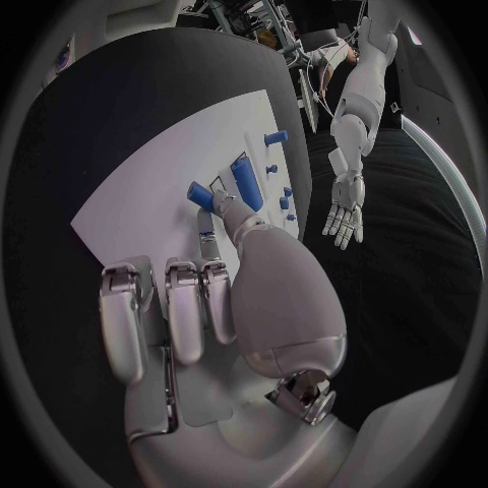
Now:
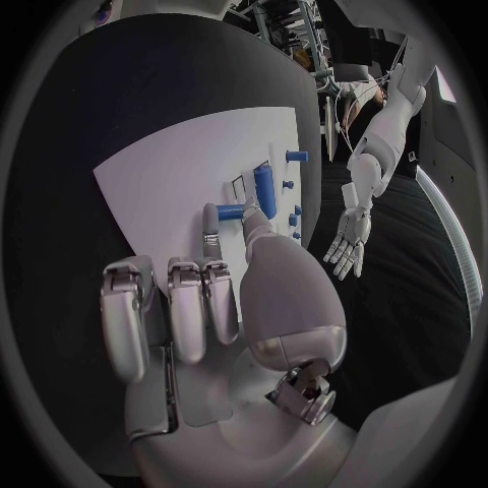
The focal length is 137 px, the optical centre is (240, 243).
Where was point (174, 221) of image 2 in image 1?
[159, 242]
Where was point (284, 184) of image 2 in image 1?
[267, 170]
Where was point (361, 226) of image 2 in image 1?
[355, 189]
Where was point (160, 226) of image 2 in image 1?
[146, 251]
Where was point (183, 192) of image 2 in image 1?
[162, 211]
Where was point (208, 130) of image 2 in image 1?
[177, 140]
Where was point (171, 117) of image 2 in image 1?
[136, 141]
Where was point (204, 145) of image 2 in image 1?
[175, 157]
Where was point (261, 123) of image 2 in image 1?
[232, 115]
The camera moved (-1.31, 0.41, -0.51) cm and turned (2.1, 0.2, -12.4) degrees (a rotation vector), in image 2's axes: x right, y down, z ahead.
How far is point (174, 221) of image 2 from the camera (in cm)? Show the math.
Same point in image 1: (159, 242)
Lens distortion: too large to triangulate
Depth by eye ~ 12.5 cm
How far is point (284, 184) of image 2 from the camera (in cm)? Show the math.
Same point in image 1: (267, 170)
Lens distortion: too large to triangulate
Depth by eye ~ 26.1 cm
